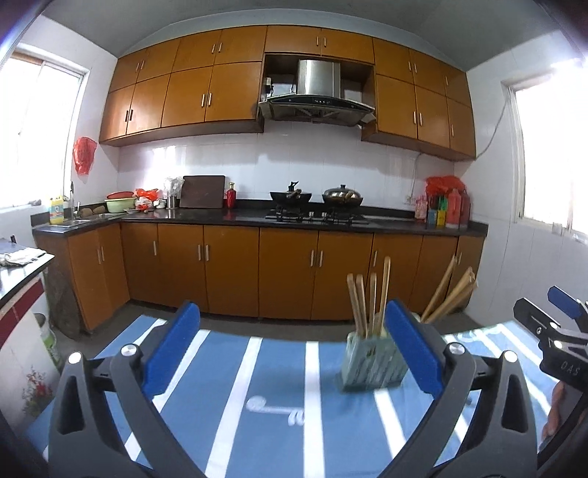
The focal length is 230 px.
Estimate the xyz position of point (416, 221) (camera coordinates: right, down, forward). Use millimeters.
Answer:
(1143, -173, 1866)

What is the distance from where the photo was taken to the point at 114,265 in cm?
132.7

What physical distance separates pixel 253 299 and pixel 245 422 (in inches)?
50.90

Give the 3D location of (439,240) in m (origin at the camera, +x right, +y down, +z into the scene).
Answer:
(1.119, 0.006, 1.470)

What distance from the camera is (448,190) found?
1.676 m

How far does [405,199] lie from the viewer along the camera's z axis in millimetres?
1961

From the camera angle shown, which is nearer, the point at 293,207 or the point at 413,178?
the point at 293,207

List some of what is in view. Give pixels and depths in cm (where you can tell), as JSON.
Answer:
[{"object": "kitchen counter", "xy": [257, 217], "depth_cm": 154.5}, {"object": "cutting board", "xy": [202, 191], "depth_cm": 184.9}, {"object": "pale green slotted utensil holder", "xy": [371, 362], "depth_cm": 32.1}, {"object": "side table", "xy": [21, 272]}, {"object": "blue striped tablecloth", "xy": [279, 411], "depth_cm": 29.5}]

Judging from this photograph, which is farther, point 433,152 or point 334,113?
point 433,152

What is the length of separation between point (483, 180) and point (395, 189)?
91.5 centimetres

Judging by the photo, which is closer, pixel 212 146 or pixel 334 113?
pixel 334 113

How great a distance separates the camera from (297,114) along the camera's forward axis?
1.622 m

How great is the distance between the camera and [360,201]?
162.7cm

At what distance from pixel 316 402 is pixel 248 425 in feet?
0.409

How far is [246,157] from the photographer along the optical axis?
1.867 m

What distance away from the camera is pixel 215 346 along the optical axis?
1.461ft

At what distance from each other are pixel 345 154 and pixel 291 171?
0.510 meters

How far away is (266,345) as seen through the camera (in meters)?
0.471
